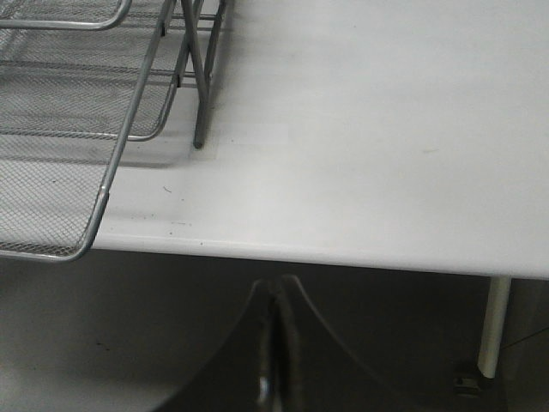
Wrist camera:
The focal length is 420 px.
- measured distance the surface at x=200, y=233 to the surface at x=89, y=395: 32in.
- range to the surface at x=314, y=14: 22in.
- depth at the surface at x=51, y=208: 17in.
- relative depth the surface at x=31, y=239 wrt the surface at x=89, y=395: -23in.
